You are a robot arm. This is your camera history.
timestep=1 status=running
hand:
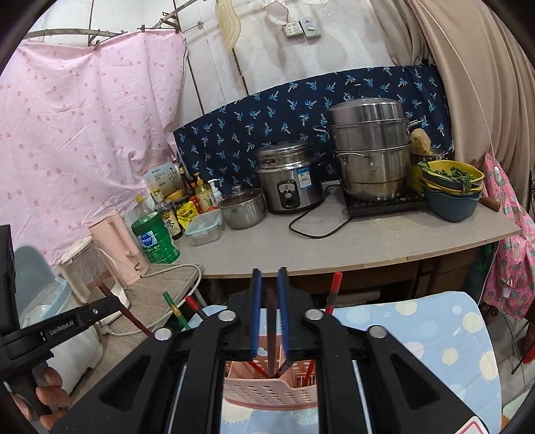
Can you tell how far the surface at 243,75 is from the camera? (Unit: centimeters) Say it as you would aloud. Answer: eighty-nine centimetres
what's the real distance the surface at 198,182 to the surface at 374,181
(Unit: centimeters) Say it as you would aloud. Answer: seventy-six centimetres
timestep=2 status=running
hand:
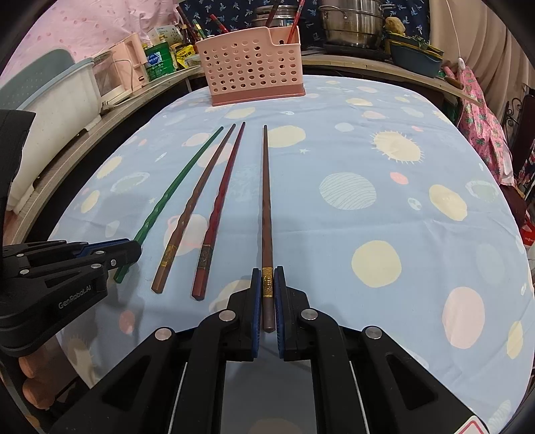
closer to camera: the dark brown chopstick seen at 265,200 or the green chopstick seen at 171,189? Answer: the dark brown chopstick
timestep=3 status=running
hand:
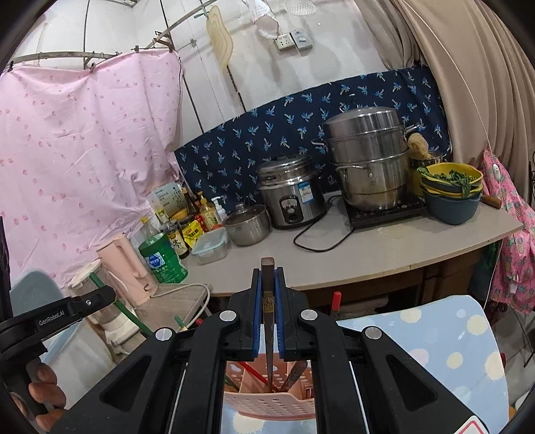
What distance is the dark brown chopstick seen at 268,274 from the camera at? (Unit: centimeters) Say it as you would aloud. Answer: eleven centimetres
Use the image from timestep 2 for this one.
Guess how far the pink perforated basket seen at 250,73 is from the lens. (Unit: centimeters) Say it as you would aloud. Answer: thirty centimetres
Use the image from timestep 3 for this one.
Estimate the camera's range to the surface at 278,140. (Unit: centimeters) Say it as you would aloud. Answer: ninety-two centimetres
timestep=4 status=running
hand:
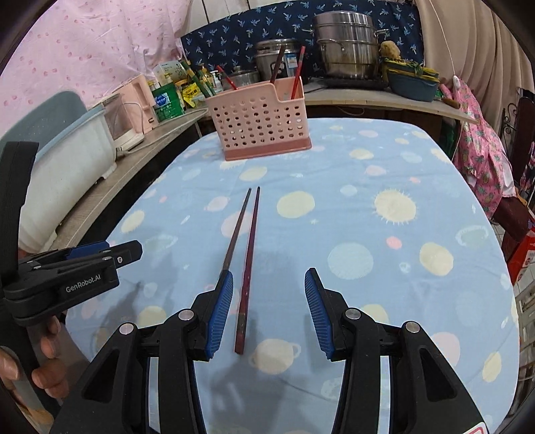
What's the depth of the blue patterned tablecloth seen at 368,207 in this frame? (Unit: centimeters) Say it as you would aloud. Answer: twenty-five centimetres
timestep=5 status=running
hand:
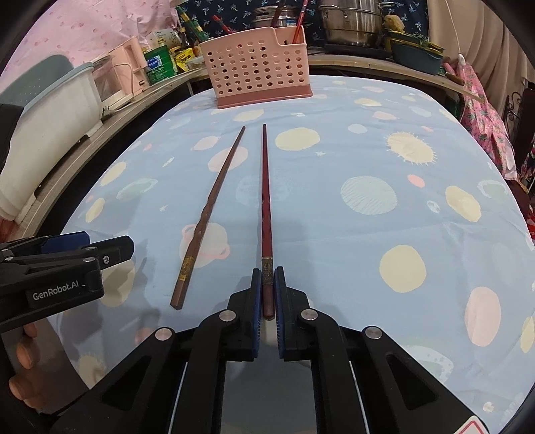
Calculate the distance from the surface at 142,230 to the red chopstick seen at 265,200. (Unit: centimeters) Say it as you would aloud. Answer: thirteen centimetres
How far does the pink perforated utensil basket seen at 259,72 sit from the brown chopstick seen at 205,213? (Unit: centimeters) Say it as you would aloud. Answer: twenty-nine centimetres
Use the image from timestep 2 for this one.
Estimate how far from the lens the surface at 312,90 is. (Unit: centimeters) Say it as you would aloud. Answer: thirty-five centimetres
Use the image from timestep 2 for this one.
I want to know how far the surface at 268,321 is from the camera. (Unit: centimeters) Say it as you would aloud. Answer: eleven centimetres
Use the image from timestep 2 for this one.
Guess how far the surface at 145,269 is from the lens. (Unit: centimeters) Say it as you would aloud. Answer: fifteen centimetres
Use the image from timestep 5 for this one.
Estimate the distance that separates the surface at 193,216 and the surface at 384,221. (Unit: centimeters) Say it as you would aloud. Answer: sixteen centimetres
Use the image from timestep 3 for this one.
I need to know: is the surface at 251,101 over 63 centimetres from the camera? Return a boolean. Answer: true
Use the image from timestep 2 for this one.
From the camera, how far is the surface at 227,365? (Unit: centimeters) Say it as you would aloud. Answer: ten centimetres
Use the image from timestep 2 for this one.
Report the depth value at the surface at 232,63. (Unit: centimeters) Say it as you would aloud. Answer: twenty-eight centimetres
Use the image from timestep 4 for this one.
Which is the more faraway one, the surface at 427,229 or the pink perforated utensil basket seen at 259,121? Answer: the pink perforated utensil basket seen at 259,121
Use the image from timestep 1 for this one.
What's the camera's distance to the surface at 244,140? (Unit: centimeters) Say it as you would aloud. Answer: ninety-seven centimetres
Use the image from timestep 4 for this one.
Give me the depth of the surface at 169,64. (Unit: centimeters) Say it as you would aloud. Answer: eighty-six centimetres
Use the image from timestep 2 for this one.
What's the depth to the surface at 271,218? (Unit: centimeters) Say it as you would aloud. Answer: sixteen centimetres
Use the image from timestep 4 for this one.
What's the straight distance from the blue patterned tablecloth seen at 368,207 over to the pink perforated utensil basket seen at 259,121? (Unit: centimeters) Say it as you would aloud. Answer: twenty-five centimetres
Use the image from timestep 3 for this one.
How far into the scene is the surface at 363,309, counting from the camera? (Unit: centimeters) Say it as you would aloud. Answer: eighty-seven centimetres
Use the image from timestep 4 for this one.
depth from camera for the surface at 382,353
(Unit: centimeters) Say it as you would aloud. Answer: six centimetres
